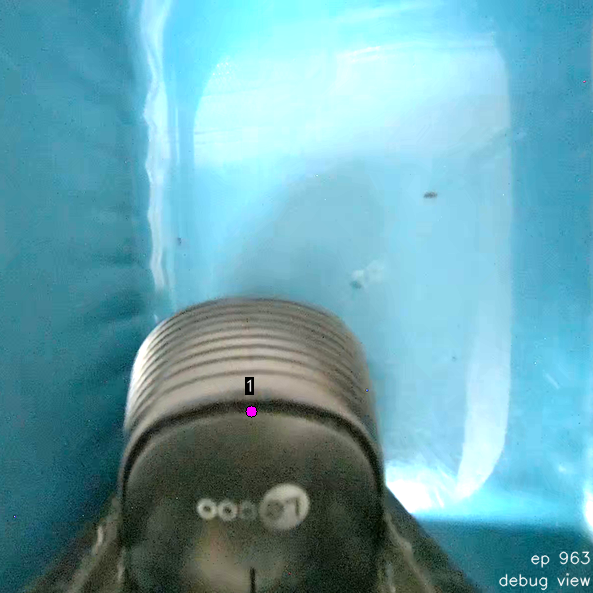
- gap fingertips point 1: 4.4 centimetres
